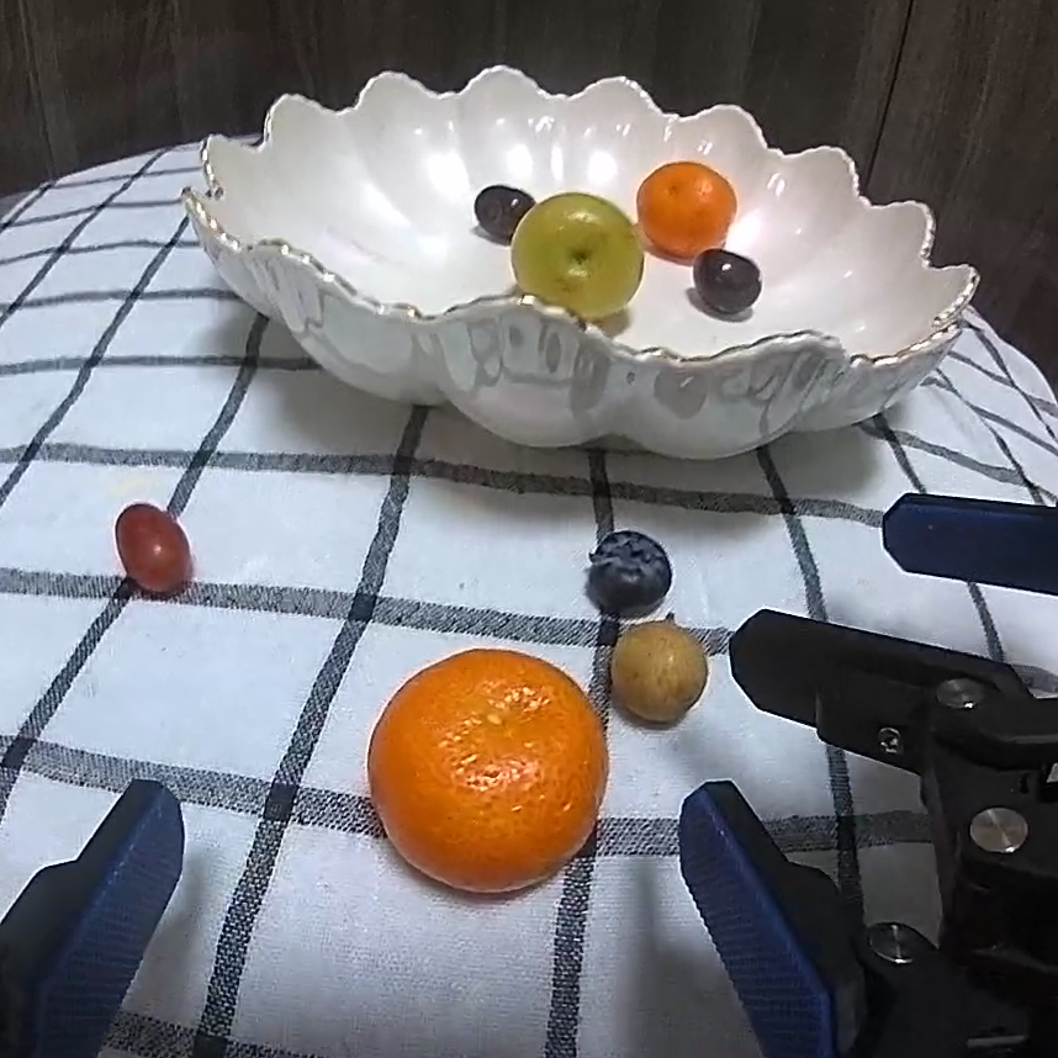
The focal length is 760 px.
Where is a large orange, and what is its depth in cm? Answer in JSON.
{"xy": [488, 783], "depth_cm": 12.2}
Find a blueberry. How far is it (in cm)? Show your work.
Location: (629, 572)
Opposite edges: (586, 577), (672, 577)
Span in pixels = 672 - 586 = 86 px
Real span ~ 2.2 cm
Depth = focal length * real span / span in pixels = 760 * 2.2 / 86 = 19.4 cm
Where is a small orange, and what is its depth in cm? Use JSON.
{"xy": [686, 209], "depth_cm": 28.6}
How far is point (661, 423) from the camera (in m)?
0.180
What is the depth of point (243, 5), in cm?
43.9
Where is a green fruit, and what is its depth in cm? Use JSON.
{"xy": [578, 252], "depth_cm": 23.5}
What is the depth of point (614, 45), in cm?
51.1
